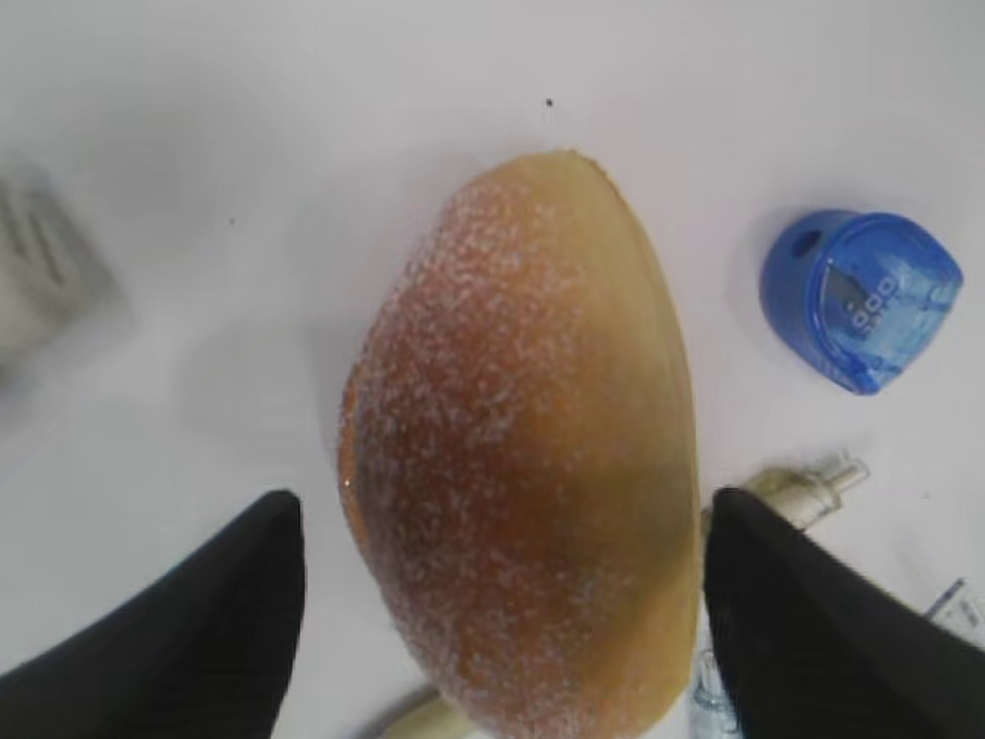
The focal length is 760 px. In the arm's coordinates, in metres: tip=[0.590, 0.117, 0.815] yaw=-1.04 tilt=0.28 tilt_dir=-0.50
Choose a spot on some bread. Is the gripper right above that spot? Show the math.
Bread: at (524, 447)
Spot straight below the gripper: (507, 543)
Gap right in the image ≈ -0.001 m
Gap up in the image ≈ 0.020 m
Image right, in the arm's axes = (cos(yaw), sin(yaw)) = (cos(-1.04), sin(-1.04)) = (0.506, -0.862)
Image up, in the arm's axes = (-sin(yaw), cos(yaw)) = (0.862, 0.506)
Move = gap right * image right + gap up * image up = -0.001 * (0.506, -0.862) + 0.020 * (0.862, 0.506) = (0.017, 0.011) m
Goal = tip + move = (0.590, 0.117) + (0.017, 0.011) = (0.607, 0.128) m
Distance to move = sqrt(0.017^2 + 0.011^2) = 0.02025 m
Lined up (within 0.02 m)? 0.02025 >= 0.02, so no
